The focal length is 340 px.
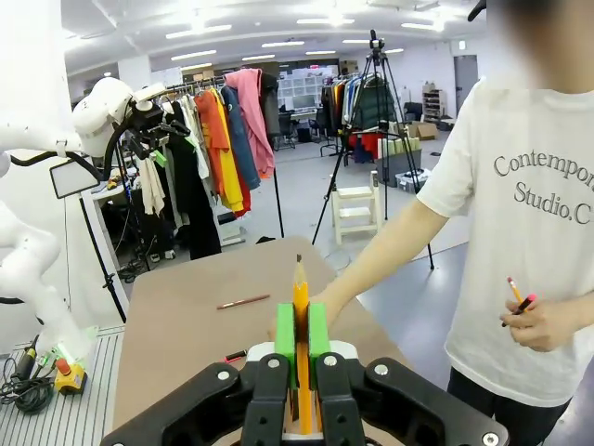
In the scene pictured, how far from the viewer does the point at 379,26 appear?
5.36 metres

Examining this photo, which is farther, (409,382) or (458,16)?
(458,16)

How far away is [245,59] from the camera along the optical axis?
17.916 ft

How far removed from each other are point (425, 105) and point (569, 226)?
6666 millimetres

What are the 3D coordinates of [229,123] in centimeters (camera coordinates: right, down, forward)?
(-39.9, -65.2, 191.5)

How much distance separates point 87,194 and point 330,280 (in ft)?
5.72

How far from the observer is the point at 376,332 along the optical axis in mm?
692

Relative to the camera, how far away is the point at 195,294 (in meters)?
0.92

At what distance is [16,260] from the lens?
26.27 inches

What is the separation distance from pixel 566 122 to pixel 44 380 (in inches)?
52.11

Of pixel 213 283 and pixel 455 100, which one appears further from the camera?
pixel 455 100

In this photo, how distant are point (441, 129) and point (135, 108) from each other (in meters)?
6.76

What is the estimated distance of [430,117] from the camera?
6.20 metres

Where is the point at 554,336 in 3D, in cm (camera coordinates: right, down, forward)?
(33.1, 13.4, 32.6)

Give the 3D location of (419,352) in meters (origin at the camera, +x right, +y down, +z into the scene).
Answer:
(0.705, 0.686, 1.752)

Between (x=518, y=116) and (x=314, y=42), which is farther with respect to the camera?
(x=314, y=42)

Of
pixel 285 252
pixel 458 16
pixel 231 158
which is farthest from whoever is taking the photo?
pixel 458 16

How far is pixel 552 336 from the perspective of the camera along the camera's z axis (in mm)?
327

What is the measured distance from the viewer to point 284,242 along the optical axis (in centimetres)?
113.6

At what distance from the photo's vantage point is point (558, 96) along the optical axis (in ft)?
1.07

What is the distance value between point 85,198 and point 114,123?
4.570ft

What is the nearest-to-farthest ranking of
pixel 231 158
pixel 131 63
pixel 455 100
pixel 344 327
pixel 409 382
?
1. pixel 409 382
2. pixel 344 327
3. pixel 231 158
4. pixel 131 63
5. pixel 455 100

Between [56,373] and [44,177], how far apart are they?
1.21m
